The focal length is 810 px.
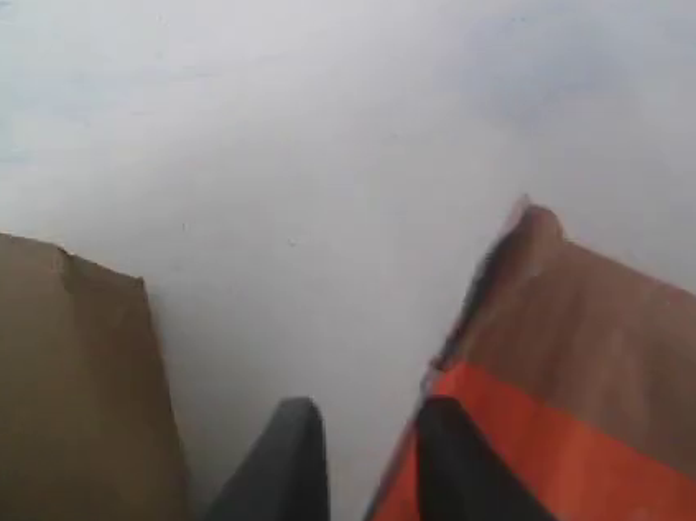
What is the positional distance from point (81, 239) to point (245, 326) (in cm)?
6.2

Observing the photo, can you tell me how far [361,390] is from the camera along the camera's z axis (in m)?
0.23

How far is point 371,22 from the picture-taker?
0.26 metres

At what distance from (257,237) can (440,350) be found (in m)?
0.07

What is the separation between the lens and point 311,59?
0.850ft

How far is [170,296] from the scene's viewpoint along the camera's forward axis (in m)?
0.24

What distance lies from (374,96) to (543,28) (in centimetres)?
5.5

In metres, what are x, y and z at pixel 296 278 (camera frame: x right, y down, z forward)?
(-0.015, 0.005, 0.240)

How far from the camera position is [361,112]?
0.25 m

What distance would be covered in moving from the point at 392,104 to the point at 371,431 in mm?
99

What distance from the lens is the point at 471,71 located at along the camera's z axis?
0.816ft

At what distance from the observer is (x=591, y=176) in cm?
23.3

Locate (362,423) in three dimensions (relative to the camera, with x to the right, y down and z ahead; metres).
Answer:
(0.004, 0.045, 0.225)

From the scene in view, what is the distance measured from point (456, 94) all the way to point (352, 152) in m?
0.04

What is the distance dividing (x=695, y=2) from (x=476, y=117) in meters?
0.07

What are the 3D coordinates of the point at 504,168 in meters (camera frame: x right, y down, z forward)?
(0.046, -0.027, 0.238)

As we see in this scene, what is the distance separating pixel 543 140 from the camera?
9.40 inches

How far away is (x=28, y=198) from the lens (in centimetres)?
26.2
